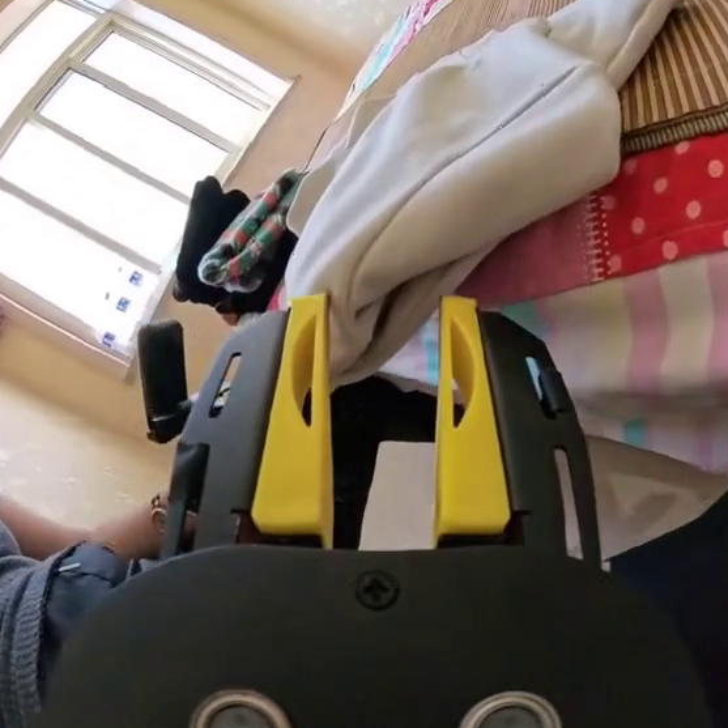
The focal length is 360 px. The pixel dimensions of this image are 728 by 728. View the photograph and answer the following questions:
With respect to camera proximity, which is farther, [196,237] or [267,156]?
[267,156]

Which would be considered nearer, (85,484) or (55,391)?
(85,484)

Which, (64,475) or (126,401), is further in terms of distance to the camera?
(126,401)

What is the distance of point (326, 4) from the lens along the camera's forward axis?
1.41 metres

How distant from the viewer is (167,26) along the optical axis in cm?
150.8

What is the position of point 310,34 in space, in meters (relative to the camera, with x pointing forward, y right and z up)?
(1.657, -0.360, 2.005)

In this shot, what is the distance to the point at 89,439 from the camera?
1.50 m

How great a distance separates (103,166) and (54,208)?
397 millimetres

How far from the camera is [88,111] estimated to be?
5.145 ft

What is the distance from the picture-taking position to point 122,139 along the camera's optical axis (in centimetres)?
169.4

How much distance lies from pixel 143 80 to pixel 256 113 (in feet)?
2.74

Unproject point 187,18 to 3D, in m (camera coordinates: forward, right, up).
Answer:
(1.479, -1.168, 2.111)

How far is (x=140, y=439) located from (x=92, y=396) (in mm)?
358

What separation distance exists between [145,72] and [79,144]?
2.152 ft

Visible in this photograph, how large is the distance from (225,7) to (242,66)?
1.583 feet

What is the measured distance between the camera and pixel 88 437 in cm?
151.3

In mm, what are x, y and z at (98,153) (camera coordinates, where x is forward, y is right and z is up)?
(1643, -1649, 1206)

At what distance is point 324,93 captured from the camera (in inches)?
74.39

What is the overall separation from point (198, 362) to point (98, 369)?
57.1 cm

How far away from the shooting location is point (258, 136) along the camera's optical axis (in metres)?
1.82

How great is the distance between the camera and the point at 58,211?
62.82 inches
